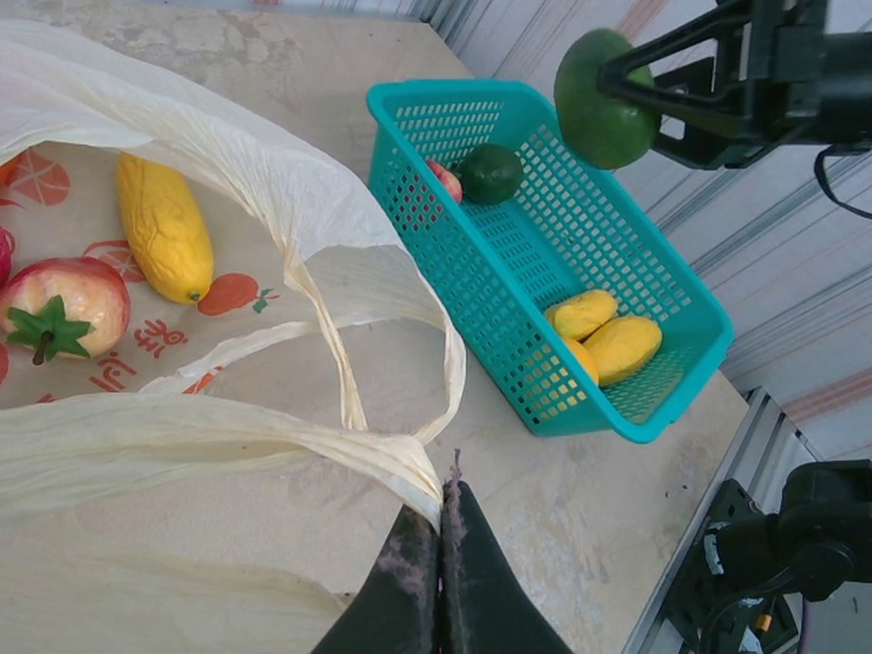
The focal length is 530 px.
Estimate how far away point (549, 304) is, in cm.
56.5
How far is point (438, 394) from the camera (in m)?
0.433
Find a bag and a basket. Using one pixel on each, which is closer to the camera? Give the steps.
Bag: at (273, 191), depth ≈ 28.8 cm
Basket: at (620, 425), depth ≈ 36.3 cm
Comparison: 28.8 < 36.3
Closer: bag
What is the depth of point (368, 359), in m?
0.418
